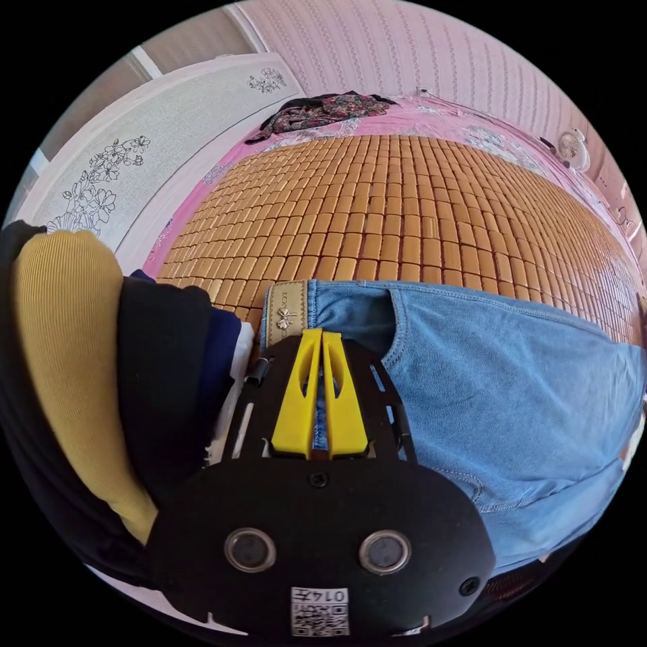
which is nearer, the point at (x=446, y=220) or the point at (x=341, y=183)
point at (x=446, y=220)
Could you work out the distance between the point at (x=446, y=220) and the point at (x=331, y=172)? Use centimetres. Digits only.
24.8
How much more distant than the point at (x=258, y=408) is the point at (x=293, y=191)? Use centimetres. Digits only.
23.6
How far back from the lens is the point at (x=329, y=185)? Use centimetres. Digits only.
29.0
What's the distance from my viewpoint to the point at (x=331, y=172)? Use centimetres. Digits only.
30.5
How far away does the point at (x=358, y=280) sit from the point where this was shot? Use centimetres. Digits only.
21.4
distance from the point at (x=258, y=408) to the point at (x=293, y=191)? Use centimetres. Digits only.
38.5
